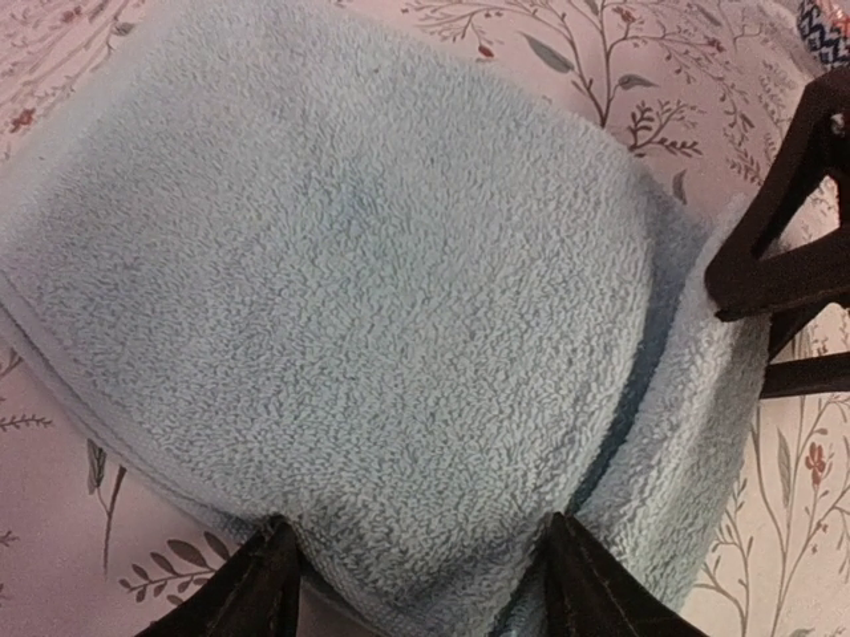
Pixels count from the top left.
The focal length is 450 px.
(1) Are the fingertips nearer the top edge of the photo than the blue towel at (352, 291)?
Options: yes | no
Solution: no
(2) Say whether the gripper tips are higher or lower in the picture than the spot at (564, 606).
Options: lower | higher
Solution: higher
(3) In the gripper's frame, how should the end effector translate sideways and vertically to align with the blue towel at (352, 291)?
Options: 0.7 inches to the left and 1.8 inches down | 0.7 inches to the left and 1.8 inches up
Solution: 0.7 inches to the left and 1.8 inches up
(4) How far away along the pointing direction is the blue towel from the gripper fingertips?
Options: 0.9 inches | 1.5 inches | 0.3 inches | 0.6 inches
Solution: 1.5 inches
